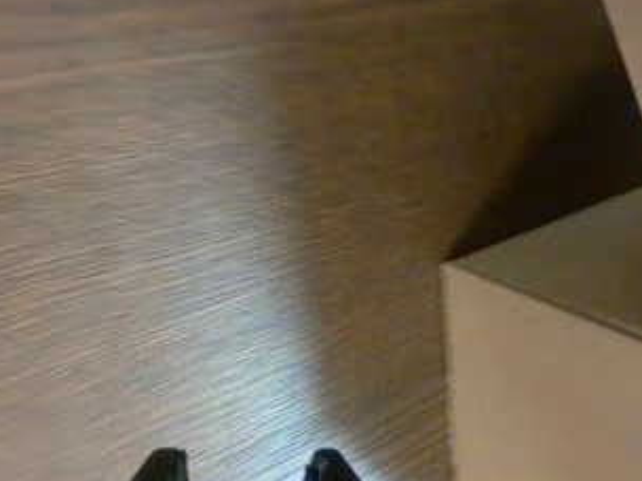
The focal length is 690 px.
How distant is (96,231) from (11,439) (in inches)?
2.45

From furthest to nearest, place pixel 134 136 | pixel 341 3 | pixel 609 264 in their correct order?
pixel 609 264 → pixel 341 3 → pixel 134 136

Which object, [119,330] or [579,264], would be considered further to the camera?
[579,264]

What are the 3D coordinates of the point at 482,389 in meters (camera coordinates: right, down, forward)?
(0.057, 0.053, 0.252)

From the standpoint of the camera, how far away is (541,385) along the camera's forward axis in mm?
228

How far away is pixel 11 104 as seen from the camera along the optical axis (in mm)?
161

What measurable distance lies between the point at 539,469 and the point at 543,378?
3.5cm

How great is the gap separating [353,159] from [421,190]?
0.101 ft

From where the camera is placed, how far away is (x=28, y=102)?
163 mm

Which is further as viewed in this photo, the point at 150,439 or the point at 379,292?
the point at 379,292

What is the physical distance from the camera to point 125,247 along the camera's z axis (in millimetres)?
185

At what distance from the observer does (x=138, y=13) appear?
172 mm

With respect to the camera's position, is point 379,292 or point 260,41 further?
point 379,292

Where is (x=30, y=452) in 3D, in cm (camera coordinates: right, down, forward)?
(-8.1, 5.9, 18.4)

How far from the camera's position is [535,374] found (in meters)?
0.23

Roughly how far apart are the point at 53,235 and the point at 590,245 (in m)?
0.18

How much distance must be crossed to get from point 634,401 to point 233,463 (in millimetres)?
121

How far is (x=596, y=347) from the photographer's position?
0.20m

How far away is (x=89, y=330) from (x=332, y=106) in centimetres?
9.7

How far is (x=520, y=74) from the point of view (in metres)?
0.25

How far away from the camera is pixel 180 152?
187 mm

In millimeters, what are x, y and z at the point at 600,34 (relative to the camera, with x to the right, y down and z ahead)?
(103, -76, 263)

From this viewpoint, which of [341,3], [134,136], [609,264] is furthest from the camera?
[609,264]
